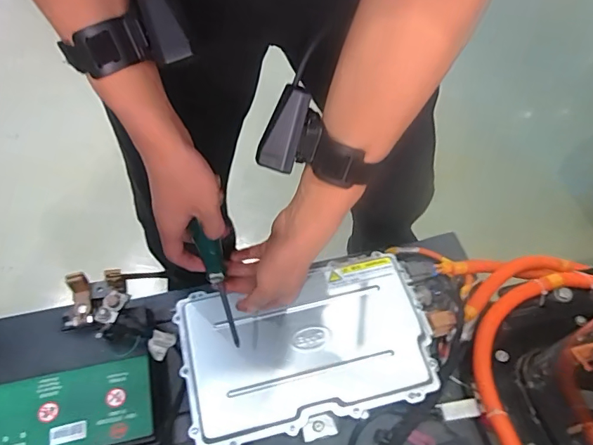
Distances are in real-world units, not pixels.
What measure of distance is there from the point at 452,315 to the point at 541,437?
0.574 feet

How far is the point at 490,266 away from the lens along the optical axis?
2.327 ft

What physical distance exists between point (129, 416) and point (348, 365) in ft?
0.92

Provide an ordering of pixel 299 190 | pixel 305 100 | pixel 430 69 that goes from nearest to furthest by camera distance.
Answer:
pixel 430 69, pixel 305 100, pixel 299 190

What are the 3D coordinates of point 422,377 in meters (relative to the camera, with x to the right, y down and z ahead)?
(0.160, 0.199, 0.601)

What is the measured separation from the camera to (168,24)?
35.2cm

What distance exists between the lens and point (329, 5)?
1.474 ft

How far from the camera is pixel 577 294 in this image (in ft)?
2.29

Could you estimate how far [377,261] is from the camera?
68.6 centimetres

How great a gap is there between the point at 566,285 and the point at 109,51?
66.5 centimetres

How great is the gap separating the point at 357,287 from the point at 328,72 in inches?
12.03

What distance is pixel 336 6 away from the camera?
17.78 inches

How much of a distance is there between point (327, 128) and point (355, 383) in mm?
356

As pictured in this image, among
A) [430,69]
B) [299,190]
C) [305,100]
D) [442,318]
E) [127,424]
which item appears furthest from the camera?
[442,318]

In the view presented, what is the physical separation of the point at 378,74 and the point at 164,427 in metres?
0.51

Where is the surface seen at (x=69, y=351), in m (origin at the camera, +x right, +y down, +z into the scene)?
(-0.306, 0.173, 0.613)

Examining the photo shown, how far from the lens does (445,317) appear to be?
65.5 centimetres

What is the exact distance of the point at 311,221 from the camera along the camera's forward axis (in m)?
0.40

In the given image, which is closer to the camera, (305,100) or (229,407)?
(305,100)

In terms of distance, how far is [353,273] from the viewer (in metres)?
0.67

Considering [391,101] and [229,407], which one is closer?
[391,101]

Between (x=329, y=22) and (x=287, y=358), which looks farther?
(x=287, y=358)

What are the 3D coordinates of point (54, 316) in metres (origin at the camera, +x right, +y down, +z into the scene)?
(-0.343, 0.133, 0.643)
